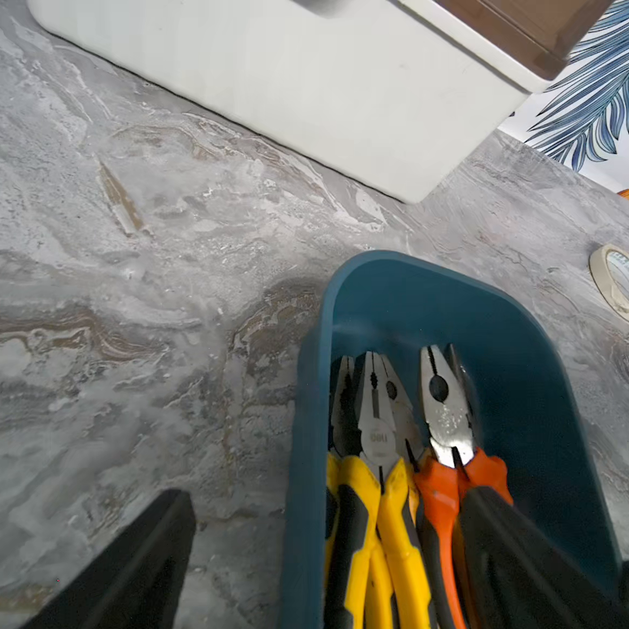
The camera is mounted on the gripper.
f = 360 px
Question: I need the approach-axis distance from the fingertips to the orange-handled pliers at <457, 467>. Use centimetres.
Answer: 6.7

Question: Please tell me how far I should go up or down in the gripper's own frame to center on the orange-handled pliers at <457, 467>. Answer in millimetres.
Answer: down by 64

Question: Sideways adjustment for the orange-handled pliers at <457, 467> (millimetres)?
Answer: right by 65

